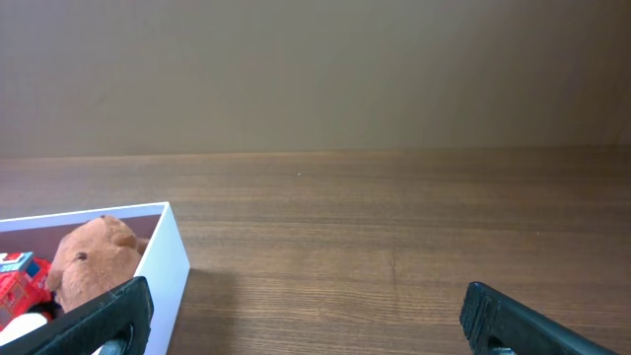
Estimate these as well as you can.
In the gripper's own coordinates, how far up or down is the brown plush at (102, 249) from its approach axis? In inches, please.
down by 3.4 in
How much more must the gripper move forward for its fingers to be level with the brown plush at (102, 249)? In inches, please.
5.2 in
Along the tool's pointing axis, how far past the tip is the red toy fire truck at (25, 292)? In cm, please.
14.3 cm
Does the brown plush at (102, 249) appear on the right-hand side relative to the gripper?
nope
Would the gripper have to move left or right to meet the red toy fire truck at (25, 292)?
left
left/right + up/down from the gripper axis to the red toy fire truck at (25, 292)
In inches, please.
left by 10.2 in / down by 5.6 in
